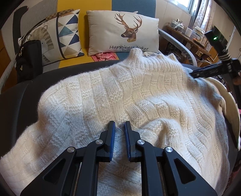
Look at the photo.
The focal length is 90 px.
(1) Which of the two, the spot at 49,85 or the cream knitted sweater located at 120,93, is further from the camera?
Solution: spot at 49,85
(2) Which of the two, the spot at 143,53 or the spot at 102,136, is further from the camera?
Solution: spot at 143,53
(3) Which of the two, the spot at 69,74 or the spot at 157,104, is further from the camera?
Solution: spot at 69,74
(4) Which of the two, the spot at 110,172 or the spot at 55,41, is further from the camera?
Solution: spot at 55,41
